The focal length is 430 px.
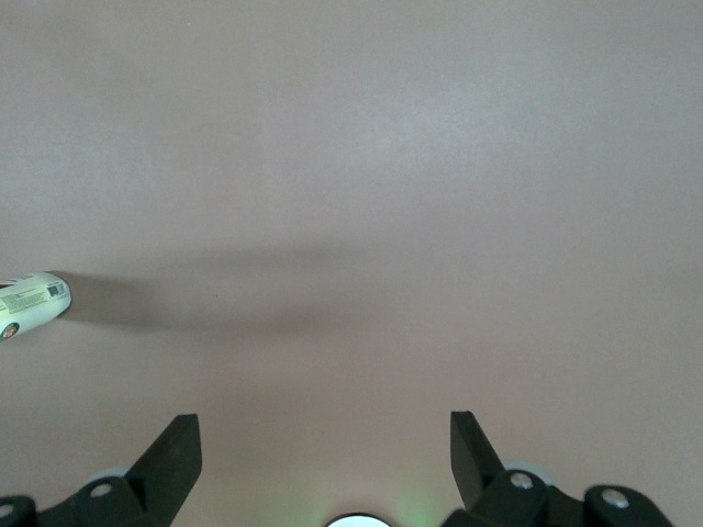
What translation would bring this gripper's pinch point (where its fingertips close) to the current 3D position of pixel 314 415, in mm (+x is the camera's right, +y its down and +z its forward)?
(-51, 175, 499)

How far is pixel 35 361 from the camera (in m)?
0.653

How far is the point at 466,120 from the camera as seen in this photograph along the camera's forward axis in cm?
57.2

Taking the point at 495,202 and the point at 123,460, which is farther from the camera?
the point at 123,460

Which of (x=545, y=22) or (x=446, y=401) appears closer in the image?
(x=545, y=22)

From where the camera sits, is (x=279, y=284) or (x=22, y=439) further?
(x=22, y=439)

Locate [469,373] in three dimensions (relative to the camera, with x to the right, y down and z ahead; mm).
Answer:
(175, 165, 645)

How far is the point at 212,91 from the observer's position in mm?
571

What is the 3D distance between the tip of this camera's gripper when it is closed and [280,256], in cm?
46.6

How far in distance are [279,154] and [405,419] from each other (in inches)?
17.40

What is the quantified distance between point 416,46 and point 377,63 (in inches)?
2.19

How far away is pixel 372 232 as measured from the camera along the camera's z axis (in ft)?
1.984

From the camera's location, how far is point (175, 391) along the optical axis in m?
0.659

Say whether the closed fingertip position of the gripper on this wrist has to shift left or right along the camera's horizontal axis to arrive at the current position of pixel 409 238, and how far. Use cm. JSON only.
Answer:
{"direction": "right", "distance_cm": 8.9}

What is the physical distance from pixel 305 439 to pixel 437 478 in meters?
0.222

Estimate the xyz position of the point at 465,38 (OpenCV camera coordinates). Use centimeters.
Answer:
(14.5, -29.7, 55.3)

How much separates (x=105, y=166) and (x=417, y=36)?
18.23 inches

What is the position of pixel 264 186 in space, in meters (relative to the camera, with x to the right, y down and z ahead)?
(-0.126, -0.111, 0.595)

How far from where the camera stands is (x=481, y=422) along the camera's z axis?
661 millimetres

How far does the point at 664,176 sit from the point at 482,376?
0.379m

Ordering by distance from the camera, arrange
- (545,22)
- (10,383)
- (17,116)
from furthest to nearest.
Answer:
(10,383) > (17,116) > (545,22)

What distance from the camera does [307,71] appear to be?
56.4 centimetres

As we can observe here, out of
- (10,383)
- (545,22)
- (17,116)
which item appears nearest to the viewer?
(545,22)

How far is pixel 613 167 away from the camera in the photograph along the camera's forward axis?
581 mm

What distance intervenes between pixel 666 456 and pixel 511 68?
64.0cm

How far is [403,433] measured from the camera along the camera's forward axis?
2.187ft

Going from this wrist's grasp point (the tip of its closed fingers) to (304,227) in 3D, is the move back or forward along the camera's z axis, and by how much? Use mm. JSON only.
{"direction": "forward", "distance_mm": 441}
